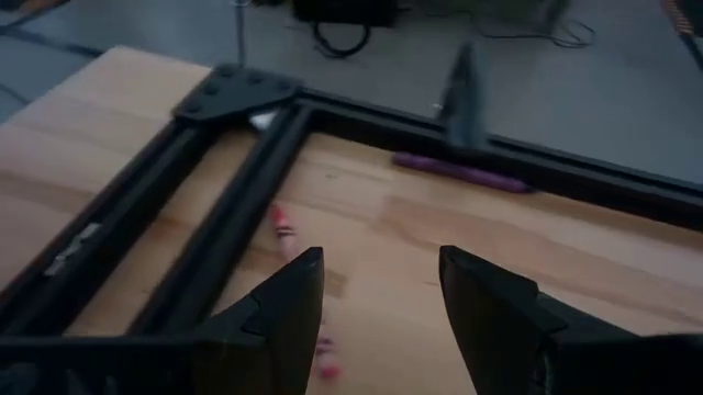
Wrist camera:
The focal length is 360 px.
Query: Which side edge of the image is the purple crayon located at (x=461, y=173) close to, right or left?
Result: Right
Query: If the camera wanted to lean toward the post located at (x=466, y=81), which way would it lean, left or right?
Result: Right
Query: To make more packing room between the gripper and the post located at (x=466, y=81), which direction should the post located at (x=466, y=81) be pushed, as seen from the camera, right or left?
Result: Right
